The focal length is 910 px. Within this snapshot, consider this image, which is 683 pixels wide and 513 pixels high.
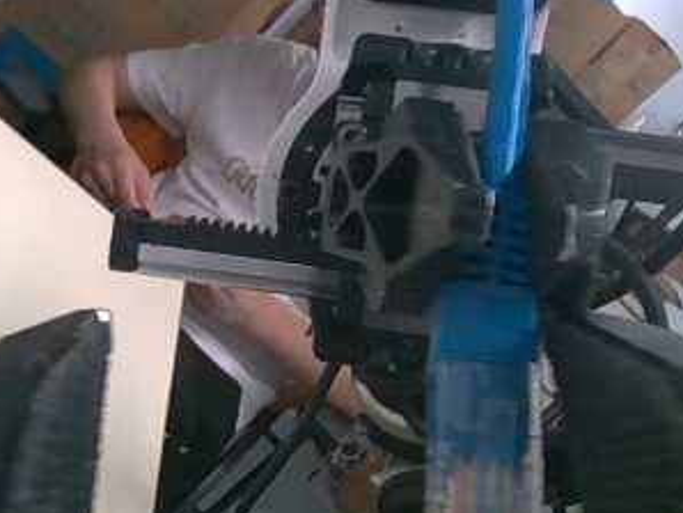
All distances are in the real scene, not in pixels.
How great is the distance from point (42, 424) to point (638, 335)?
5.9cm

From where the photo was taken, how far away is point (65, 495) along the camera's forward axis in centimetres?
8.0

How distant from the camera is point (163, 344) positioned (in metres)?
0.560

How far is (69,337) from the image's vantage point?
3.50 inches

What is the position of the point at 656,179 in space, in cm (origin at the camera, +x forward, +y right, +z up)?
(17.3, 5.8, 1.4)

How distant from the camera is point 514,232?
10.6 centimetres

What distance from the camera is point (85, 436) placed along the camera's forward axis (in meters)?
0.089

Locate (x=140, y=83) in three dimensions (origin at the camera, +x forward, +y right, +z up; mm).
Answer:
(1201, -272, 234)

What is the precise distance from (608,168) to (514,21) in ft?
0.067

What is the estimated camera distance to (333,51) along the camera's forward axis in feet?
0.628

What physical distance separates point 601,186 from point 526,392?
0.025m

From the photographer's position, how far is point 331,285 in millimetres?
165

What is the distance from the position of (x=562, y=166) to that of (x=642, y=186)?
0.243ft

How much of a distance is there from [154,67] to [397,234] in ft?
3.759

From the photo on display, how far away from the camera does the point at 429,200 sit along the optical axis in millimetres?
106

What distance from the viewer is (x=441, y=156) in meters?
0.106

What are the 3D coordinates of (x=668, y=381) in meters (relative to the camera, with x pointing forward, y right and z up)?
(0.081, 0.028, -0.011)
